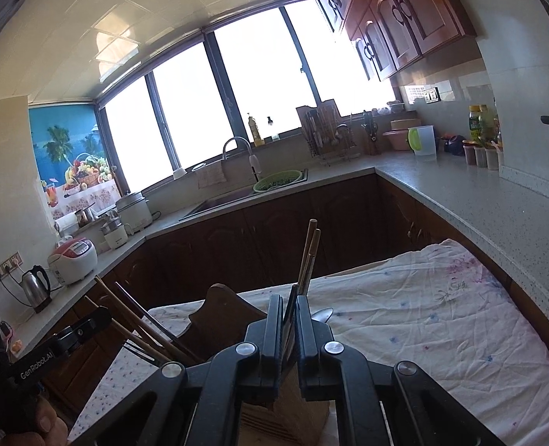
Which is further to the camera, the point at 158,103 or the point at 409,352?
the point at 158,103

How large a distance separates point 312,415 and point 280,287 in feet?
1.059

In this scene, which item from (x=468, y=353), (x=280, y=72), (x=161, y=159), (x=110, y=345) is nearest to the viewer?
(x=468, y=353)

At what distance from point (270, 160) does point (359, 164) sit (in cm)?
66.8

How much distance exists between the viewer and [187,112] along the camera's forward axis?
1827 mm

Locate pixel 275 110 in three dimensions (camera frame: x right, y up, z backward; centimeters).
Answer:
(0.0, 87.9, -172.1)

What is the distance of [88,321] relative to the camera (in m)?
0.140

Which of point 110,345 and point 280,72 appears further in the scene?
point 280,72

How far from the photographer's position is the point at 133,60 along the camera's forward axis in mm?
1583

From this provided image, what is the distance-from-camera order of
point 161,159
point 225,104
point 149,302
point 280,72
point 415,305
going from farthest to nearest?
point 161,159, point 225,104, point 280,72, point 149,302, point 415,305

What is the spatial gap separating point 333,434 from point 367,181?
43.37 inches

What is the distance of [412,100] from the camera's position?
1376 millimetres

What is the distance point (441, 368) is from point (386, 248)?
1.097 meters

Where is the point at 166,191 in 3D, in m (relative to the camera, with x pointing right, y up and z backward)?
(-0.925, 0.280, -1.895)

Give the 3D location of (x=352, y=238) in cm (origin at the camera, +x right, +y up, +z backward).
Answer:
(41.2, -8.0, -122.9)

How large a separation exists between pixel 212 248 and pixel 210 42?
1705 millimetres

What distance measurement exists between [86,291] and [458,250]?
4.610 feet

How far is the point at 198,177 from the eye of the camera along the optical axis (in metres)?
1.784

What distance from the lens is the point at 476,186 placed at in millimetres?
497

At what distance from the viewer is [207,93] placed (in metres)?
1.748

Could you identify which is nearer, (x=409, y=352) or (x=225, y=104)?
(x=409, y=352)

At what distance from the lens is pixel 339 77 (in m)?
1.572

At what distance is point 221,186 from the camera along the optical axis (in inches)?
69.85
